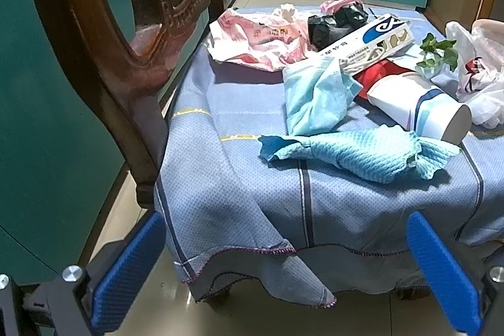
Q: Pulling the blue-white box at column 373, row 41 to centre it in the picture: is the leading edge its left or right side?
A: Left.
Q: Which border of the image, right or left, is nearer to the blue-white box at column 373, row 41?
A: Right.
